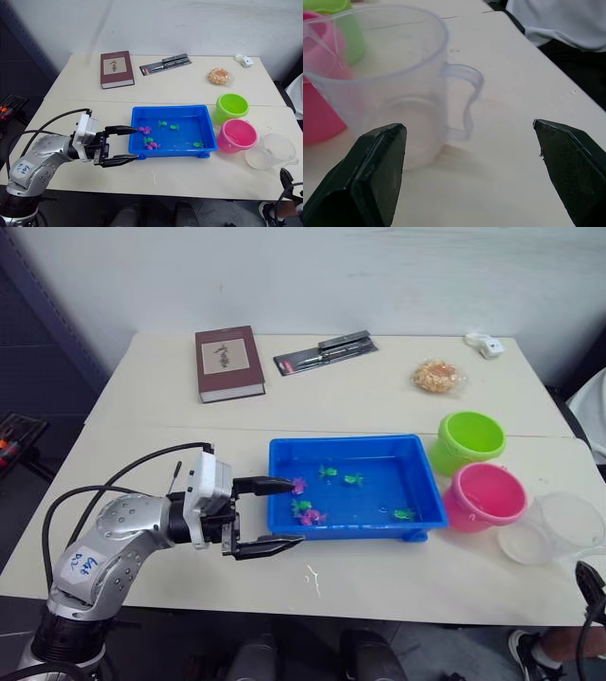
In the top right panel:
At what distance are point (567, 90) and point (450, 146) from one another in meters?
0.163

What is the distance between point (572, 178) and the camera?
0.069 m

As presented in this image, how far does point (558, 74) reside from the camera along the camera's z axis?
24.3 centimetres

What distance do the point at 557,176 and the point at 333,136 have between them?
18.5 centimetres

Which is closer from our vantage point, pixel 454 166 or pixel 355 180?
pixel 355 180

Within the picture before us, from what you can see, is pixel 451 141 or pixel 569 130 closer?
pixel 569 130

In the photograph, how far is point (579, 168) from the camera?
0.065m

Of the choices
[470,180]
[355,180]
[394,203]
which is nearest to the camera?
[355,180]

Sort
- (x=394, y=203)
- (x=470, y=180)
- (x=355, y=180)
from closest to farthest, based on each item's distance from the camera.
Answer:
1. (x=355, y=180)
2. (x=394, y=203)
3. (x=470, y=180)

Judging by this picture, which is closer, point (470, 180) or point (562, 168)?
point (562, 168)

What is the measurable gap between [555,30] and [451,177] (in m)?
0.534

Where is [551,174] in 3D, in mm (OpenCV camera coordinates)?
(44, 28, 83)

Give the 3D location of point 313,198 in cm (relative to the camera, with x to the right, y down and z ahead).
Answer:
(-4.1, 2.5, 5.3)

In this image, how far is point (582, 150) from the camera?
6.4cm

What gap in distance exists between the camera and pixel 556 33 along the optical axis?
0.500 m

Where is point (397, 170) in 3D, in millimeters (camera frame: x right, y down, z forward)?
(-25, 25, 80)

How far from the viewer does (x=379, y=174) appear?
61mm

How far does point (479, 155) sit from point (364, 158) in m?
0.119

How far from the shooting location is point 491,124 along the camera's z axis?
0.181 meters

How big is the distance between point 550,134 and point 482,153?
0.089m

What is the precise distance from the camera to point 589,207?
6.0 cm

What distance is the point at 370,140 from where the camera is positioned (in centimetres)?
6.7
